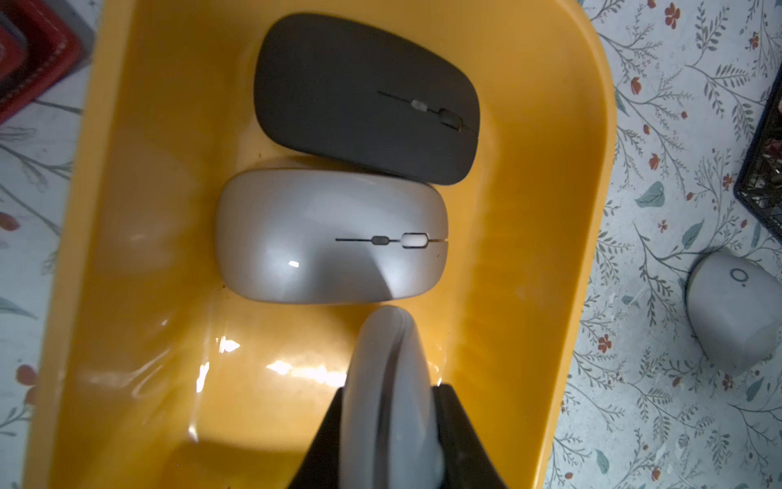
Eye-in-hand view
The black mouse seen at (359, 99) length? 0.106 metres
Where along the depth axis is the grey mouse seen at (321, 236), counting from the camera? 0.116 metres
What would a ruler say the grey mouse seen at (321, 236) is, lengthwise? 0.104 metres
